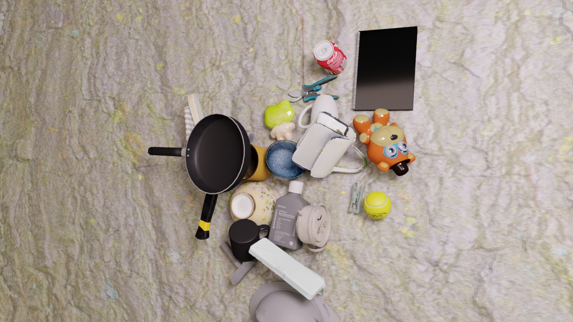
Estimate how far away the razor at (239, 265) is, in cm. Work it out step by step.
Opposite edges: (220, 245), (254, 265)
Actual span across the view ≈ 11.2 cm
Span in the image = √((254 − 220)² + (265 − 245)²) = 39 px
Focal length ≈ 410 px
Distance = focal length × actual span ÷ span in the image = 410 × 11.2 ÷ 39 = 117.7 cm
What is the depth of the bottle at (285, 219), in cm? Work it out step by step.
Opposite edges: (298, 181), (283, 247)
Actual span across the view ≈ 18.1 cm
Span in the image = √((298 − 283)² + (247 − 181)²) = 68 px
Distance = focal length × actual span ÷ span in the image = 410 × 18.1 ÷ 68 = 109.1 cm
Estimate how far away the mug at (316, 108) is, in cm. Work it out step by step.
Opposite edges: (297, 121), (337, 108)
Actual span across the view ≈ 10.8 cm
Span in the image = √((337 − 297)² + (121 − 108)²) = 42 px
Distance = focal length × actual span ÷ span in the image = 410 × 10.8 ÷ 42 = 105.4 cm
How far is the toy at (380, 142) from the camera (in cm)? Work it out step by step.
Opposite edges: (374, 110), (405, 173)
Actual span across the view ≈ 16.7 cm
Span in the image = √((405 − 374)² + (173 − 110)²) = 70 px
Distance = focal length × actual span ÷ span in the image = 410 × 16.7 ÷ 70 = 97.8 cm
